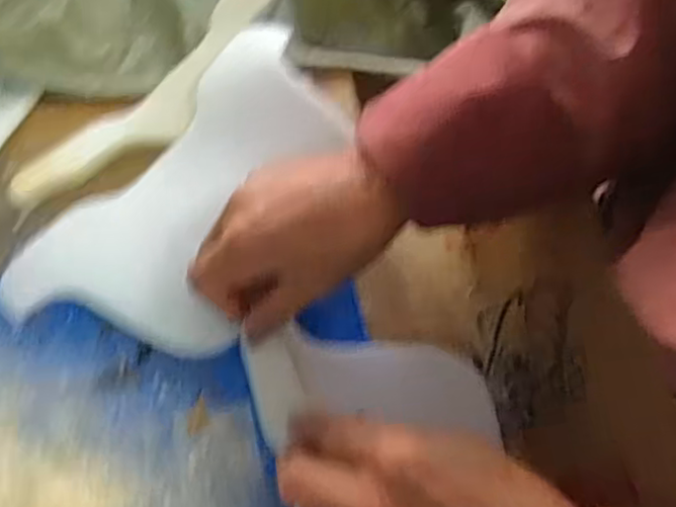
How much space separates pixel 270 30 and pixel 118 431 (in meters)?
0.29

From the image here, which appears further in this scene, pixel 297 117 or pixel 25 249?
pixel 297 117

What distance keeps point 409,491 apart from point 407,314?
218mm

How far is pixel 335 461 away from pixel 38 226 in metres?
0.24

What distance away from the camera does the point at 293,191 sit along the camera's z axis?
0.36 m

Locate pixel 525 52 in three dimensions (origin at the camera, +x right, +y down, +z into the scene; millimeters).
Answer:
(91, -99, 346)

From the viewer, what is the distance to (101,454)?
382mm

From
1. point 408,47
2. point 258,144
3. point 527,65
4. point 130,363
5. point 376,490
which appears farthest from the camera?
point 408,47

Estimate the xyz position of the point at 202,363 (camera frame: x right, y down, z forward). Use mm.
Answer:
(-80, 65, 408)

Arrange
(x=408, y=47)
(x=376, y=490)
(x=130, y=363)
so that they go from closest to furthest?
(x=376, y=490)
(x=130, y=363)
(x=408, y=47)

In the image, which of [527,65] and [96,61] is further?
[96,61]

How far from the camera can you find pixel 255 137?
44.6cm

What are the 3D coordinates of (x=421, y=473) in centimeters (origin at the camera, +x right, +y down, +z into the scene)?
(3.5, 9.4, 30.3)

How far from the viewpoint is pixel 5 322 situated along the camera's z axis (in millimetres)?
395

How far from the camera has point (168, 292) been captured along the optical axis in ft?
1.36

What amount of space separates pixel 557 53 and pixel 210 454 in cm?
28.0

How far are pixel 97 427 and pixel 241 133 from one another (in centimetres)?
20.1

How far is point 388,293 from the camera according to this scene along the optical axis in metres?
0.52

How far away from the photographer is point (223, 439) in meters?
0.40

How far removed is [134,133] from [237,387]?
0.19 meters

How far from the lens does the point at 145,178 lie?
1.426 feet

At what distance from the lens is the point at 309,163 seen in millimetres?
373

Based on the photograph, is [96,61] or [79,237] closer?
[79,237]
